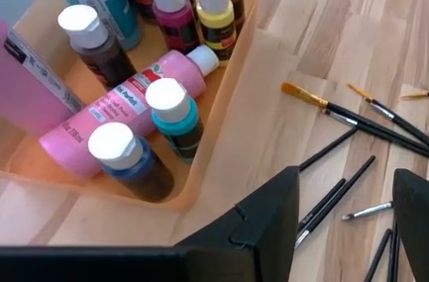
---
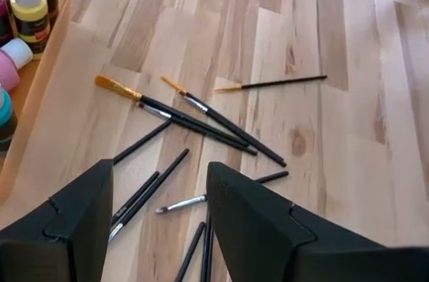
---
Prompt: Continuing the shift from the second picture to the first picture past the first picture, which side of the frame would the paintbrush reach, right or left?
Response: right

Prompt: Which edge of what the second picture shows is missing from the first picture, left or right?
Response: right

